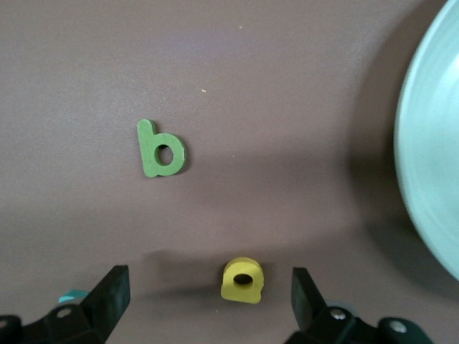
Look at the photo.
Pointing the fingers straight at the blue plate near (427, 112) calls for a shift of twelve centimetres right and nine centimetres up.
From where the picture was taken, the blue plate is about fifteen centimetres away.
